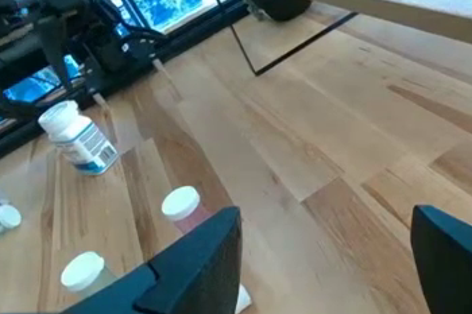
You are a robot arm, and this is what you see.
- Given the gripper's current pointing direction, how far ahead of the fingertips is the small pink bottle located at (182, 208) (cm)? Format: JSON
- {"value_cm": 16.5}
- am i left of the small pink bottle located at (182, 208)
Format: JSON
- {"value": false}
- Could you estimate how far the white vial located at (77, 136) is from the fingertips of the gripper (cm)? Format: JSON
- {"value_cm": 43.8}
